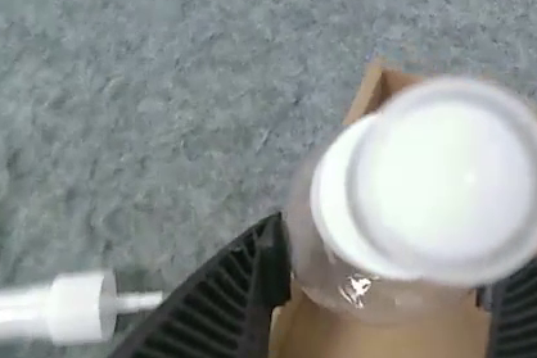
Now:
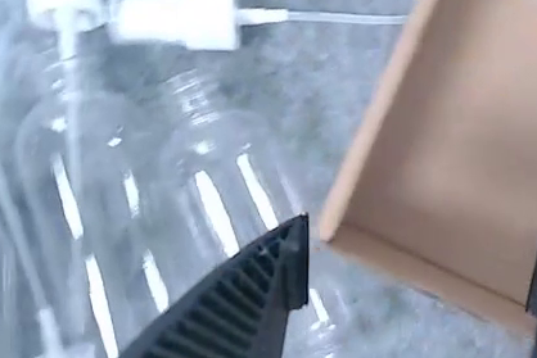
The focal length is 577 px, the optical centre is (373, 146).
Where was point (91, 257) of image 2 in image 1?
out of view
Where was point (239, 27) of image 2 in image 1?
[115, 317]
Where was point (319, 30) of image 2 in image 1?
hidden
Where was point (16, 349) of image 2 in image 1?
out of view
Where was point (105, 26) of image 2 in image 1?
out of view
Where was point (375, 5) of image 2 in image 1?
hidden
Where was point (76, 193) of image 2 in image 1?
out of view
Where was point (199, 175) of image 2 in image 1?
out of view
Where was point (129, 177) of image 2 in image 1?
out of view
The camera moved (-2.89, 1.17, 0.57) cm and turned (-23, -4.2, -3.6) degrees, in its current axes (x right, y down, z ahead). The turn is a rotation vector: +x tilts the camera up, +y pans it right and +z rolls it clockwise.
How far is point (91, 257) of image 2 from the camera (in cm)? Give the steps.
In image 1: out of view, so can't triangulate
Estimated depth ≈ 21.6 cm
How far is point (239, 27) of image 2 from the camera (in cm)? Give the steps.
In image 1: (115, 317)
Lens distortion: small
Without the rotation = (115, 317) rotated by (23, 4.2, 3.6) degrees = (169, 65)
Disparity in x = 169 − 239 = -70 px
Pixels from centre = 169 − 373 = -204 px
Depth = (focal length × move right − pixels from centre × move ahead) / disparity = (577 × (-2.89) − (-204) × 0.57) / (-70) = (-1667.53 − (-116.28)) / (-70) = -1551.25 / (-70) = 22.2 cm
